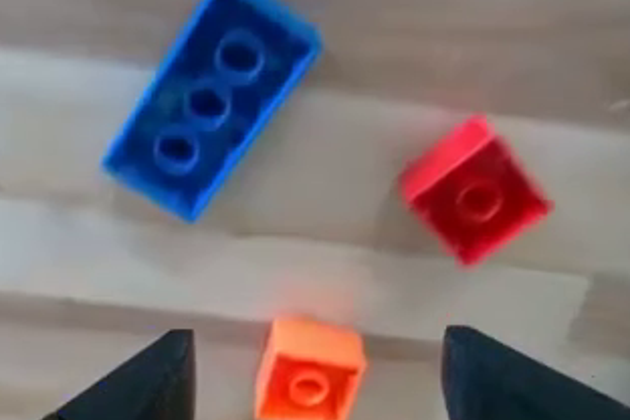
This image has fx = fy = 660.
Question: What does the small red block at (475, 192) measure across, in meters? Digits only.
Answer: 0.03

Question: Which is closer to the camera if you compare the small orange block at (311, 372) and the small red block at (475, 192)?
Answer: small red block

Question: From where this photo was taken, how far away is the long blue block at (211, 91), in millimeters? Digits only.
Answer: 183

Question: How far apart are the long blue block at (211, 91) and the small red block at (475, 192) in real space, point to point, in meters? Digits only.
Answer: 0.08

